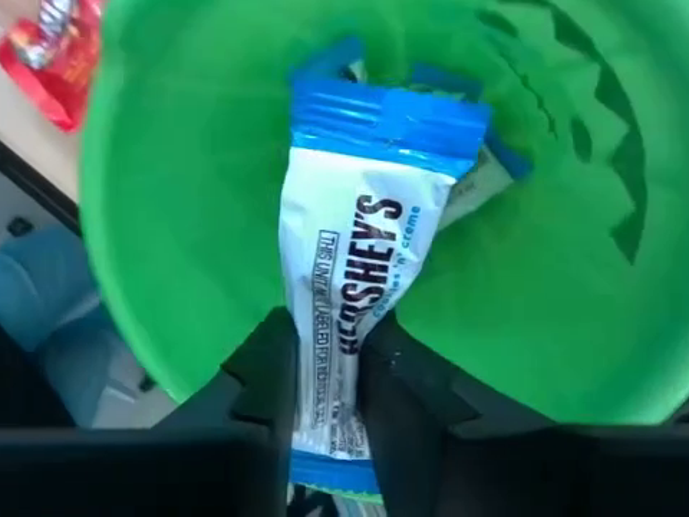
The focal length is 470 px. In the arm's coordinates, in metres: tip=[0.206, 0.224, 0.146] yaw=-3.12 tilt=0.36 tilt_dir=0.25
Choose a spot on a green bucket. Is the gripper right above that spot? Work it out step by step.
Green bucket: pixel (553, 216)
Spot straight below the gripper: (337, 334)
Gap right in the image ≈ 0.055 m
Gap up in the image ≈ 0.006 m
Image right, in the arm's axes = (cos(yaw), sin(yaw)) = (cos(-3.12), sin(-3.12)) = (-1.000, -0.022)
Image up, in the arm's axes = (-sin(yaw), cos(yaw)) = (0.022, -1.000)
Move = gap right × image right + gap up × image up = 0.055 × (-1.000, -0.022) + 0.006 × (0.022, -1.000) = (-0.055, -0.007) m
New position = tip + move = (0.206, 0.224) + (-0.055, -0.007) = (0.151, 0.217) m
Length of the move = √((-0.055)² + (-0.007)²) = 0.055 m
Lined up (within 0.02 m)? 0.055 ≥ 0.02, so no
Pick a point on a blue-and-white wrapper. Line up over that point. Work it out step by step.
Blue-and-white wrapper: pixel (359, 252)
Spot straight below the gripper: (337, 334)
Gap right in the image ≈ 0.007 m
Gap up in the image ≈ 0.027 m
Image right, in the arm's axes = (cos(yaw), sin(yaw)) = (cos(-3.12), sin(-3.12)) = (-1.000, -0.022)
Image up, in the arm's axes = (-sin(yaw), cos(yaw)) = (0.022, -1.000)
Move = gap right × image right + gap up × image up = 0.007 × (-1.000, -0.022) + 0.027 × (0.022, -1.000) = (-0.006, -0.027) m
New position = tip + move = (0.206, 0.224) + (-0.006, -0.027) = (0.200, 0.197) m
Length of the move = √((-0.006)² + (-0.027)²) = 0.028 m
Lined up before the move (within 0.02 m)? 0.028 ≥ 0.02, so no
